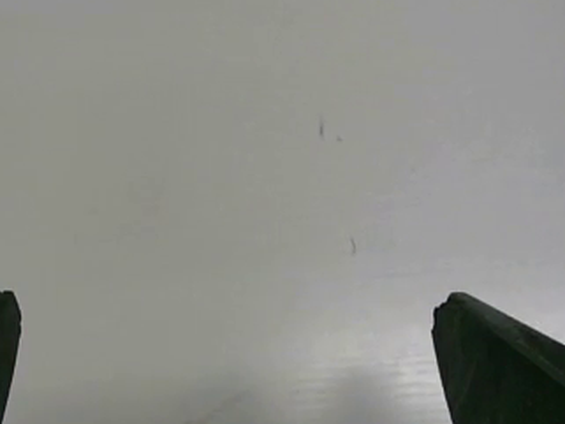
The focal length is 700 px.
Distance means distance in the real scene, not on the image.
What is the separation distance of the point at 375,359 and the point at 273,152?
131 millimetres

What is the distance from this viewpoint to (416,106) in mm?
408

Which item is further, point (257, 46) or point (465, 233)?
point (257, 46)

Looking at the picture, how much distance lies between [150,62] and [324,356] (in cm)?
20.9

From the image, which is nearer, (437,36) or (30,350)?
(30,350)

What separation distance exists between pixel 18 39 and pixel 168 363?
0.771 ft

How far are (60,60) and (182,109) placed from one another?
0.090m

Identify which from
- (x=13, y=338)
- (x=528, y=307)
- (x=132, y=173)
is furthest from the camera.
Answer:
(x=132, y=173)

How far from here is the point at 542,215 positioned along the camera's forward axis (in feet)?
1.261

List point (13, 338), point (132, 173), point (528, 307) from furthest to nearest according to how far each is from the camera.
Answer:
point (132, 173), point (528, 307), point (13, 338)

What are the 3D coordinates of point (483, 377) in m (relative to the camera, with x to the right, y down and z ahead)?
(0.035, 0.029, 0.123)

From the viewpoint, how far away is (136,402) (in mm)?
374

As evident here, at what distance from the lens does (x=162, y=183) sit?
1.340 ft

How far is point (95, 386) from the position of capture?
379mm

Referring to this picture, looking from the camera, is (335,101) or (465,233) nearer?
(465,233)

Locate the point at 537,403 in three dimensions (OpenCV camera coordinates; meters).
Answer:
(0.036, 0.027, 0.102)

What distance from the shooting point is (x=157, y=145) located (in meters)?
0.416

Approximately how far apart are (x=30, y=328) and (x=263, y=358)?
0.445ft

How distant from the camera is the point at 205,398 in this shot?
1.221ft

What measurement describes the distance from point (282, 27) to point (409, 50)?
0.258ft

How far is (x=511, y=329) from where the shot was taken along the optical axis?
117 mm

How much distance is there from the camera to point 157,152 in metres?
0.414

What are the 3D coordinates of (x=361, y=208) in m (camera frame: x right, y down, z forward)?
(0.044, -0.002, 0.394)
